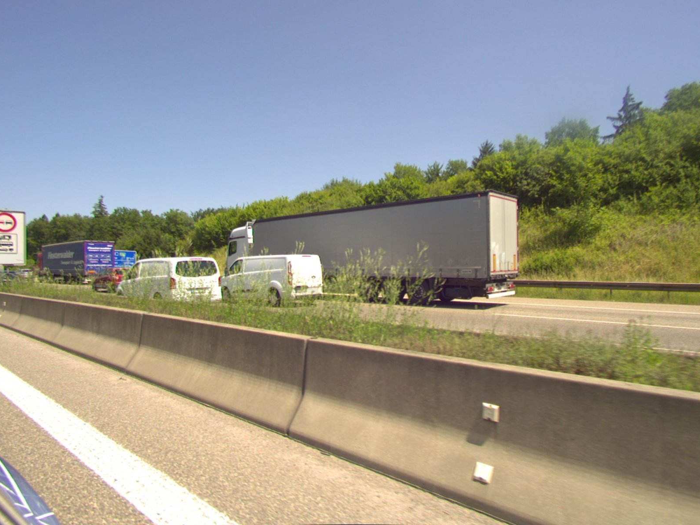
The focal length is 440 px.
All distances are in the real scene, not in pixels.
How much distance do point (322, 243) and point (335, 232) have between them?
967 mm

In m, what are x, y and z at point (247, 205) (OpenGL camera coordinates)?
(-11.35, 6.10, -48.57)

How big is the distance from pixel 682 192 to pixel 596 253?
6054 millimetres

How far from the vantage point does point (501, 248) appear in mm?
14434

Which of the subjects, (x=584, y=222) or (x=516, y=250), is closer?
(x=516, y=250)

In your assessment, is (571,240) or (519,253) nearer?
(519,253)

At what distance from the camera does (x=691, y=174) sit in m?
23.4

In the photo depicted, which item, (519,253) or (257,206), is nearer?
(519,253)

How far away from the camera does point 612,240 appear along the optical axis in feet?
75.2

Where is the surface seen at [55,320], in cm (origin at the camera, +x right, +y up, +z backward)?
(-589, -113, -883)

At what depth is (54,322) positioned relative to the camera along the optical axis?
29.1ft

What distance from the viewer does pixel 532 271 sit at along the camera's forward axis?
1597 centimetres

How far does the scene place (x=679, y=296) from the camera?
16677mm

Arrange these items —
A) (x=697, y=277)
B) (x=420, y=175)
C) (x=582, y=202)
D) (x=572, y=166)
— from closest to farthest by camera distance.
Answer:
1. (x=697, y=277)
2. (x=572, y=166)
3. (x=582, y=202)
4. (x=420, y=175)

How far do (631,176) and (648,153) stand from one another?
1.87 meters

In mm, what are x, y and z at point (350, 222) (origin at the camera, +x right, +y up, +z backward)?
(48, 1704, -18885)

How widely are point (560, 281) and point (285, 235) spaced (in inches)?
513

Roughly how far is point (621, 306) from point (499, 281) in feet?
15.5

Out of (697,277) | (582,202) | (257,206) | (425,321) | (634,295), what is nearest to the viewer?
(425,321)

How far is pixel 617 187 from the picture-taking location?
2601cm

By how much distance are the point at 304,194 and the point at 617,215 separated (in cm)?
3068

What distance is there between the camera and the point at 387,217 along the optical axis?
57.7 feet

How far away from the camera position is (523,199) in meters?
15.3
